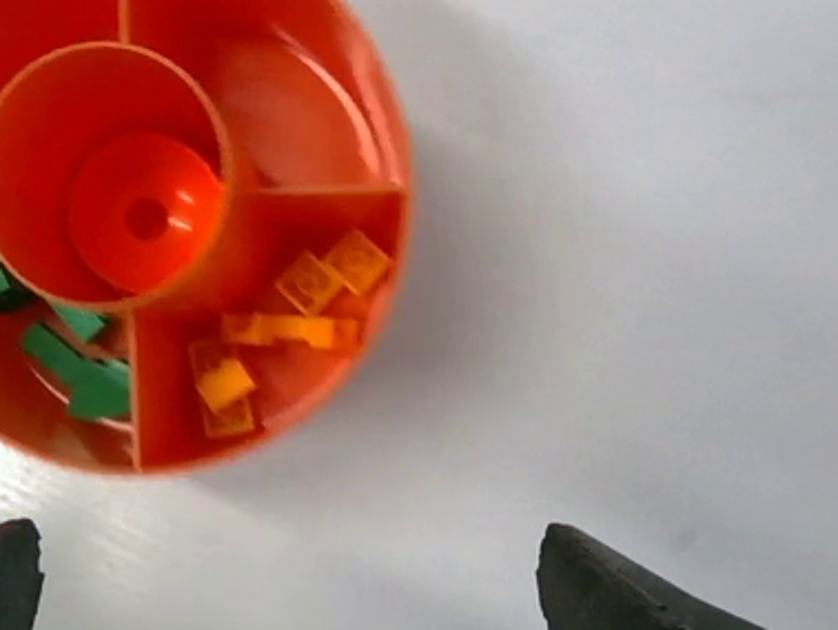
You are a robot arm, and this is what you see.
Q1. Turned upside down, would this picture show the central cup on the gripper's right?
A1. Yes.

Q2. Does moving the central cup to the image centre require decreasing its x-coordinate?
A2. No.

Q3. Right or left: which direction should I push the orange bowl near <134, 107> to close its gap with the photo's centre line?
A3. Right.

